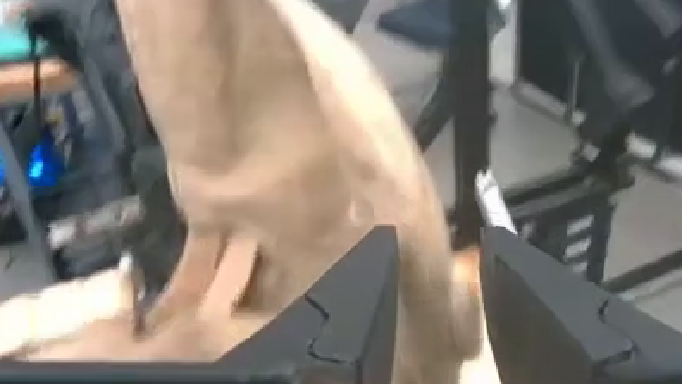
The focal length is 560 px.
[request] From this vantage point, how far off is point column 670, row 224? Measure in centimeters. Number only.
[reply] 210.8
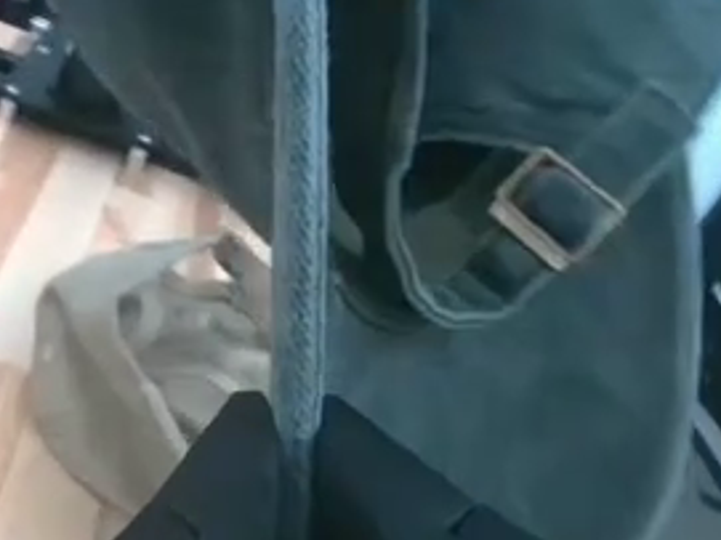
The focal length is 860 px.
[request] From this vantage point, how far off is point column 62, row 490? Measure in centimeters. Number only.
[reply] 37.1
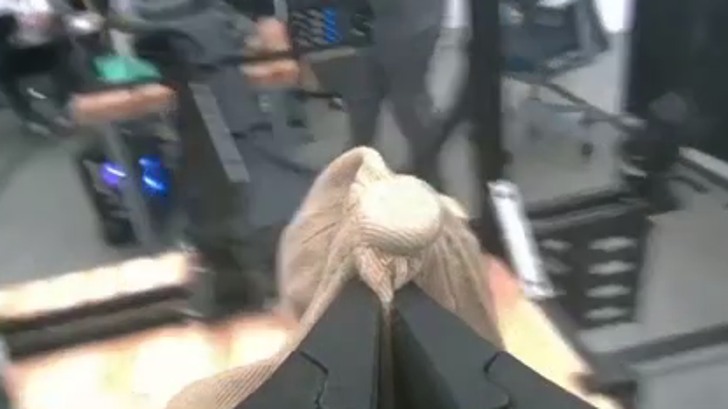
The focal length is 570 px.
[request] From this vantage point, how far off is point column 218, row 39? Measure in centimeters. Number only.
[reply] 53.8
